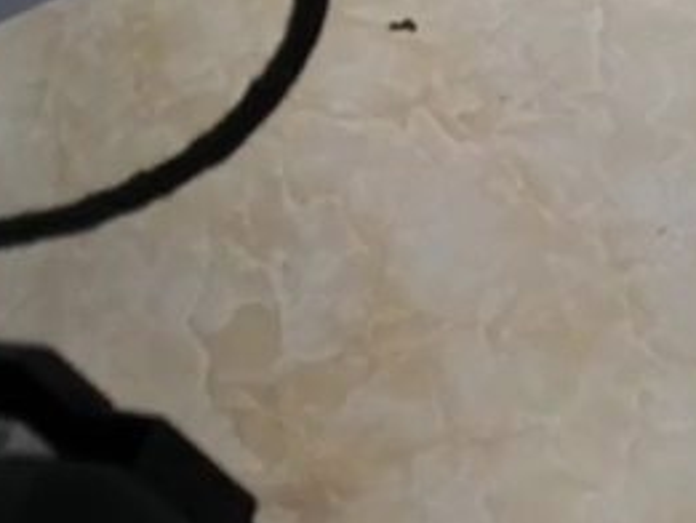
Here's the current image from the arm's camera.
Guess how far the spot at (596, 292) is from the lens. (Unit: m)
around 0.404 meters

Camera-to-spot at (44, 52) range in m?
around 0.515 meters

What's the as-the-crow-flies distance from the spot at (596, 292) to the spot at (609, 406) in m?
around 0.038 meters

At what distance from the camera does the spot at (342, 238) appear in m?
around 0.436 meters

Taking depth into account, what's the distance between the spot at (153, 105) and the spot at (44, 52) in m?
around 0.060 meters

I want to know how far the spot at (609, 406) is from the camera. (Unit: m)
around 0.384 meters

